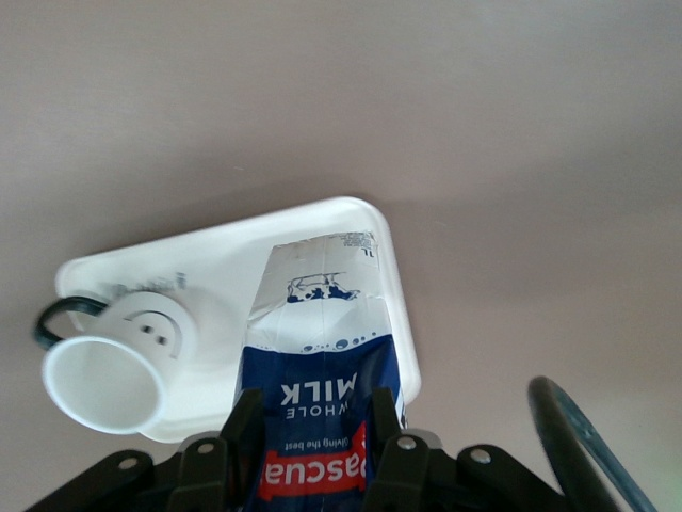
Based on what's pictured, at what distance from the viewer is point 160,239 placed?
14.10 inches

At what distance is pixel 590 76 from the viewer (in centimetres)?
30.1

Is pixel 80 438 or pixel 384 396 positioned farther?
pixel 80 438

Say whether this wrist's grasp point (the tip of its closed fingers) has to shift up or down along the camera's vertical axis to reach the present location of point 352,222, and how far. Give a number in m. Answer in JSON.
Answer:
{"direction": "up", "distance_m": 0.089}

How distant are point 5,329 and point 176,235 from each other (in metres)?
0.214

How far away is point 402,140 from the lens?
0.325m

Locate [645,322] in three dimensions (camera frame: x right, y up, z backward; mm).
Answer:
(278, -60, -376)

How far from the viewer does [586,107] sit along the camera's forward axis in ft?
1.016

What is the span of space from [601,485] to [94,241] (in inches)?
15.74

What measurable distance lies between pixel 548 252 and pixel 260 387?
28.9 cm

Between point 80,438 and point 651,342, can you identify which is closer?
point 651,342

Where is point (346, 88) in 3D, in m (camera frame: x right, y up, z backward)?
(0.003, 0.129, -0.313)

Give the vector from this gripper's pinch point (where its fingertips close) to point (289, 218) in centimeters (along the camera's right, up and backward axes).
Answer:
(-3.5, 9.3, -18.5)

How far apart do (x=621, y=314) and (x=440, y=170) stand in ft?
0.718

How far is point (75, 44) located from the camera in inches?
12.12

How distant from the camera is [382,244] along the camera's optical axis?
351 mm

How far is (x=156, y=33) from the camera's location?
0.996 feet

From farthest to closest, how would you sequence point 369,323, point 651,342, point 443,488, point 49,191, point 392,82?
point 651,342, point 49,191, point 392,82, point 369,323, point 443,488

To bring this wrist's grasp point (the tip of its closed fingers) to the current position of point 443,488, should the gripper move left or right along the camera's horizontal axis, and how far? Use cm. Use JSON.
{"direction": "right", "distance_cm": 3.6}

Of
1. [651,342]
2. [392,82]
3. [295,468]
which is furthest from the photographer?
[651,342]

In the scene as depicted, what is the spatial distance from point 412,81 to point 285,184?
0.419 feet

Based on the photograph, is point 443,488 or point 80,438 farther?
point 80,438

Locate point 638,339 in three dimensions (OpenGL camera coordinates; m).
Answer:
(0.277, -0.077, -0.384)

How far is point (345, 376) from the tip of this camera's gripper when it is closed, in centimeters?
1.7

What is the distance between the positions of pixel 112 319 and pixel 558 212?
0.373 meters

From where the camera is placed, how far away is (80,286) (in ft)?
1.225

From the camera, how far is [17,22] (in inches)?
11.98
